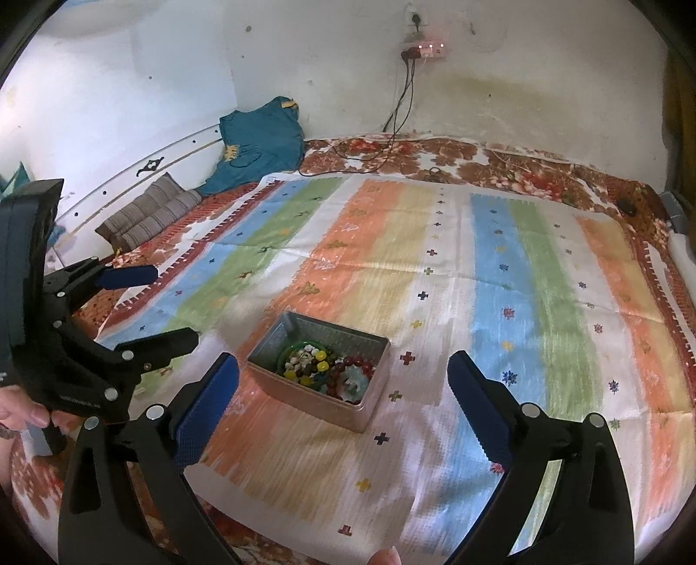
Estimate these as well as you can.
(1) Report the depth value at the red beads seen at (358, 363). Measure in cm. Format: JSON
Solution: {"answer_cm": 32.9}
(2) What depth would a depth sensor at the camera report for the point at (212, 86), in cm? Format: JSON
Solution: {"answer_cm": 95.0}
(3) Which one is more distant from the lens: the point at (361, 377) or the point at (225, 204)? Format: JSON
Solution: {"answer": "point at (225, 204)"}
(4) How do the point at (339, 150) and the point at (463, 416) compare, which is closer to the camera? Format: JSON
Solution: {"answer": "point at (463, 416)"}
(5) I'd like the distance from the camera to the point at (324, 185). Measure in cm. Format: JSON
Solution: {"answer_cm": 78.6}
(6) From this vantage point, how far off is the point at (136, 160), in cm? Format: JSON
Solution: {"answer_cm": 74.2}
